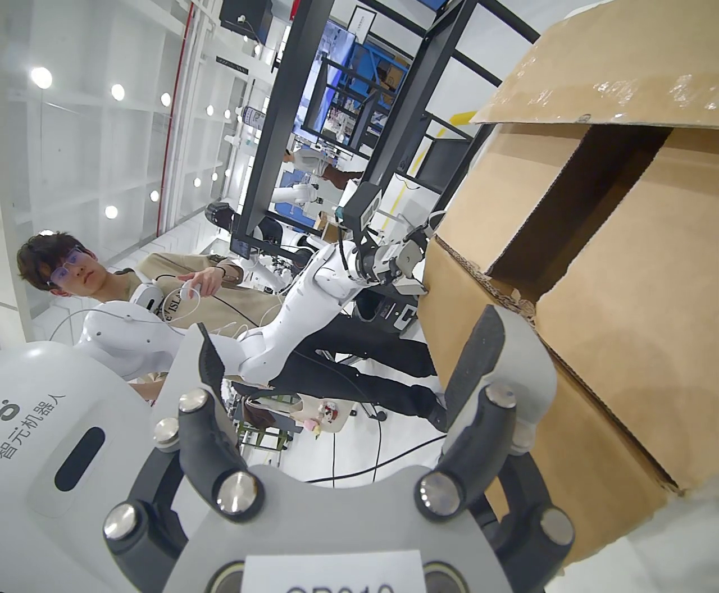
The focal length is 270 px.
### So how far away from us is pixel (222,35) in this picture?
Roughly 12.5 ft.

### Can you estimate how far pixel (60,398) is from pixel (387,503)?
Roughly 1.3 ft.

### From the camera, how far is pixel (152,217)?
Roughly 15.7 ft.

